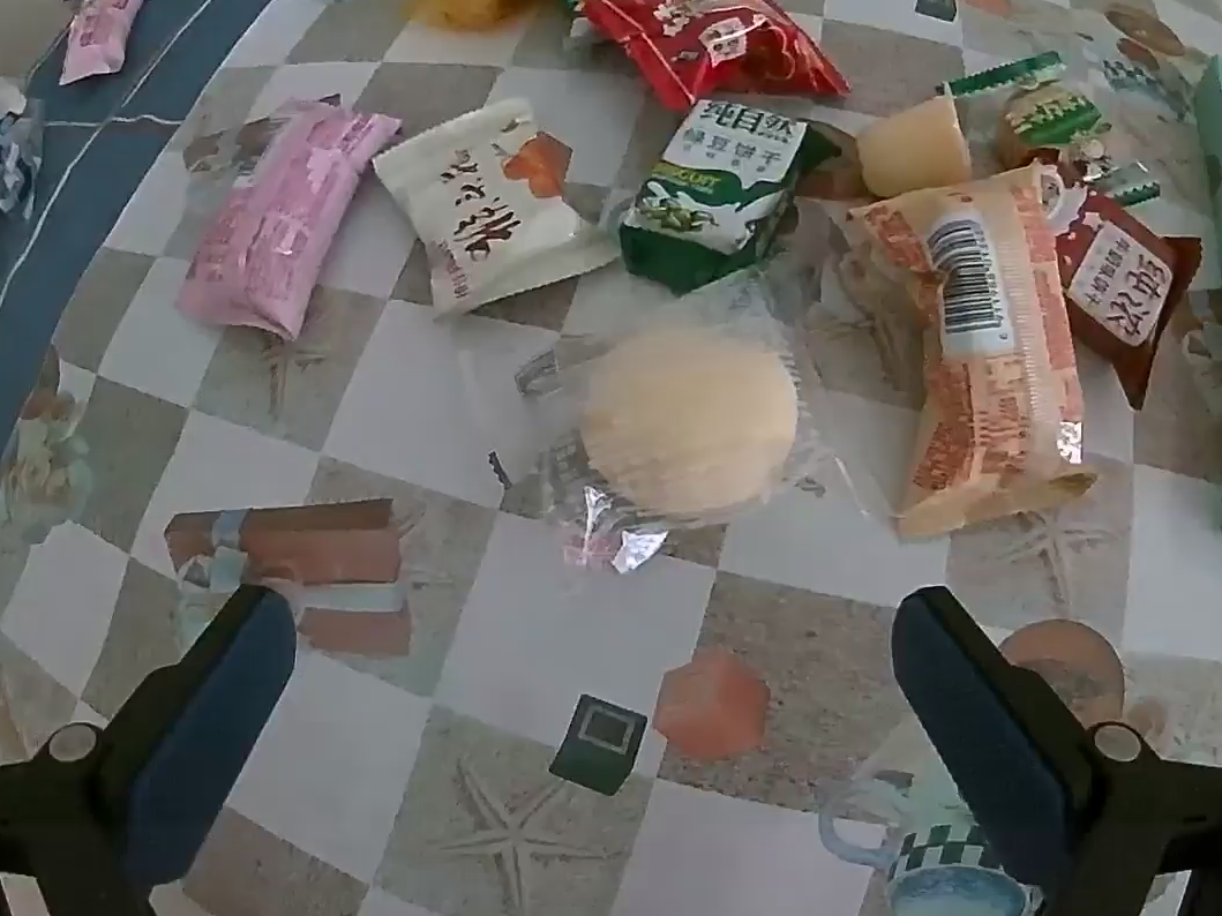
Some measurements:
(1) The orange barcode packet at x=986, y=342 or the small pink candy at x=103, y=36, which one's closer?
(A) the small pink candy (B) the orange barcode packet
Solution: (B) the orange barcode packet
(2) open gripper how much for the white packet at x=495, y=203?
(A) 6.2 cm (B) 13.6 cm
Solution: (A) 6.2 cm
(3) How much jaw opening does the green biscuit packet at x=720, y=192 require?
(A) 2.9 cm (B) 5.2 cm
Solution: (B) 5.2 cm
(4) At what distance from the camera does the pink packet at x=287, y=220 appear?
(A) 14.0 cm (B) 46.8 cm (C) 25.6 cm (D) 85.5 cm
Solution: (C) 25.6 cm
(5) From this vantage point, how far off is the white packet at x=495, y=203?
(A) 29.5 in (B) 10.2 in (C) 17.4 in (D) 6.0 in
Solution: (B) 10.2 in
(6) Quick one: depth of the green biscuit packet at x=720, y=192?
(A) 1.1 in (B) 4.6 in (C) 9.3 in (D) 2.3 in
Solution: (C) 9.3 in
